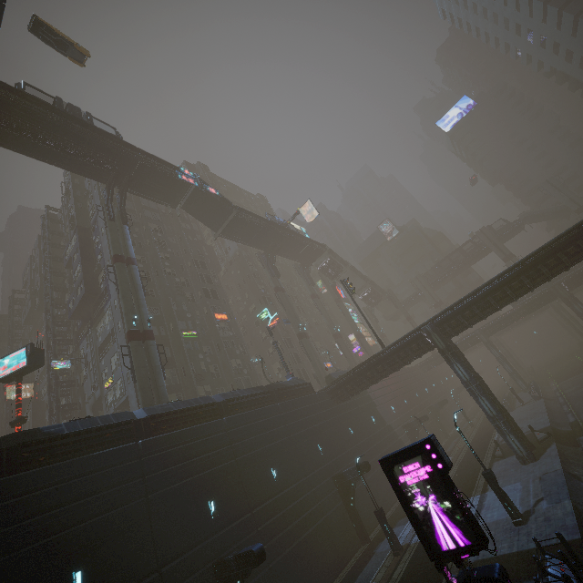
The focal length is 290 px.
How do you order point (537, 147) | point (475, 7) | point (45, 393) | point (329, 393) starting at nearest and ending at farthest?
point (329, 393), point (45, 393), point (475, 7), point (537, 147)

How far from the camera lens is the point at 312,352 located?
43781mm

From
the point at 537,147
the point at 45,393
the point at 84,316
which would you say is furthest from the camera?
the point at 537,147

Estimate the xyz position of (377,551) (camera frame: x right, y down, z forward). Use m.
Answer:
(5.96, 18.00, 20.17)

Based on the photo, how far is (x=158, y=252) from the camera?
4122 cm

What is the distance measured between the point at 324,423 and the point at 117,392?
2154 centimetres

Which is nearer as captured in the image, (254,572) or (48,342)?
(254,572)

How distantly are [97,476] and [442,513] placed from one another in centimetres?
1535

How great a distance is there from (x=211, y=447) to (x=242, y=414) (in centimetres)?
373

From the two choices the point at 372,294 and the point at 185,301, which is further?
the point at 372,294

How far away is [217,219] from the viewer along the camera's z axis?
41656 mm

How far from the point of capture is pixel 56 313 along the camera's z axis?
43.2 metres

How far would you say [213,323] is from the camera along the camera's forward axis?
40.9m

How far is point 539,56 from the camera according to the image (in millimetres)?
57812

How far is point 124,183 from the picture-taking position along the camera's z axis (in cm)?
3381

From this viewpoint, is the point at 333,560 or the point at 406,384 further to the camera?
the point at 406,384

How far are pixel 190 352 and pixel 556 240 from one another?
1432 inches

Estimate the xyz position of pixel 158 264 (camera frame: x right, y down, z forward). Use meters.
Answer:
(-18.63, -3.75, 40.69)

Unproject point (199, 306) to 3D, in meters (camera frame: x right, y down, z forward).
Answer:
(-13.62, 2.24, 43.38)

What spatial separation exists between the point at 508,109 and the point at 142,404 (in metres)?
103

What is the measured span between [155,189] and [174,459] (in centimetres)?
3143

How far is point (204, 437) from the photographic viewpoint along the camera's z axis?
19.5 m

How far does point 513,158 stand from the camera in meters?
74.3
